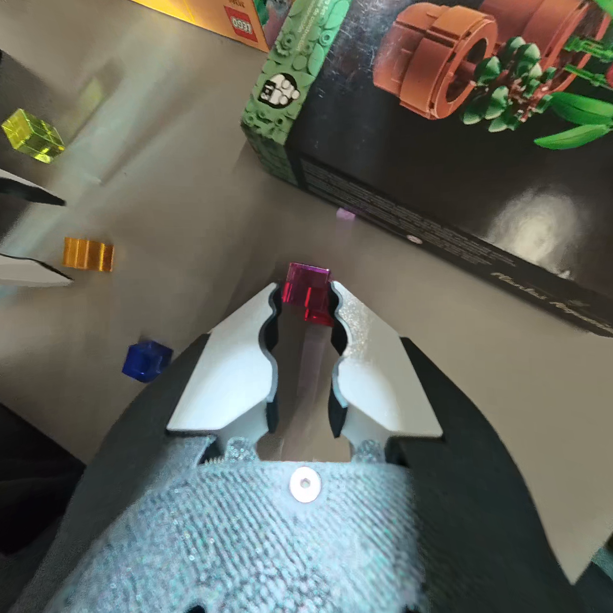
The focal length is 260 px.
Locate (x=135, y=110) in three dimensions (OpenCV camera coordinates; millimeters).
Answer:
(-150, -172, 226)

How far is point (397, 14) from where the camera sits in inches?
5.20

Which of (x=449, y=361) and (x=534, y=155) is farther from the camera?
(x=449, y=361)

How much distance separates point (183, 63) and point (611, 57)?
0.910 ft

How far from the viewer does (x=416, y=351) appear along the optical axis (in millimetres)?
87

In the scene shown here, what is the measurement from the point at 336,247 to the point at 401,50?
114mm

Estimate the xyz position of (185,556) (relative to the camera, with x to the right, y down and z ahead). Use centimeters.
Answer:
(-1.9, 4.0, 4.1)

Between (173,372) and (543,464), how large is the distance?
25.2 centimetres

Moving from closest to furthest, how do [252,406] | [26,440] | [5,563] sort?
[252,406], [5,563], [26,440]

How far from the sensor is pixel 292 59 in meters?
0.14

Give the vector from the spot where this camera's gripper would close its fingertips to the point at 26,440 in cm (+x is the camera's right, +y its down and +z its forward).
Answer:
(-26.9, 14.4, 9.5)

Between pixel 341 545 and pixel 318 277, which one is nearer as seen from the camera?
pixel 341 545

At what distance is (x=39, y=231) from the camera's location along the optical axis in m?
0.25

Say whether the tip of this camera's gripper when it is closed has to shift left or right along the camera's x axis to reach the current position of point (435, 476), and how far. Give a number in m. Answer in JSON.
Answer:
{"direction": "right", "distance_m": 0.027}

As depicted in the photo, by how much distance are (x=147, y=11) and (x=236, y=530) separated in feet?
1.18

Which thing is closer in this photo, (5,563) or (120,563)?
(120,563)

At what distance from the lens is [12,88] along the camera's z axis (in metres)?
0.24

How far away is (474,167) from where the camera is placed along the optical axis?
130 millimetres

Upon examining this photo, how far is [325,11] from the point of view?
0.456 feet

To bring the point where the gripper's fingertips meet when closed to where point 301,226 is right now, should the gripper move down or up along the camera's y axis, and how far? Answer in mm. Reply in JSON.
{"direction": "up", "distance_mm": 50}

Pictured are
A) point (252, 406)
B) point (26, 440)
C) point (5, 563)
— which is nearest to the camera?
point (252, 406)

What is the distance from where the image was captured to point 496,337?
18.6 centimetres

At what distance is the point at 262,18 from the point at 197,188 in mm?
126

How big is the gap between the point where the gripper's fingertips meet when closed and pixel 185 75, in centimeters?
21.7

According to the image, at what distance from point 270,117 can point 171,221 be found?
12.9cm

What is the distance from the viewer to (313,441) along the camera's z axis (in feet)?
0.69

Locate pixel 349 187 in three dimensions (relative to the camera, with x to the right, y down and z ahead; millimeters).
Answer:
(26, -71, 153)
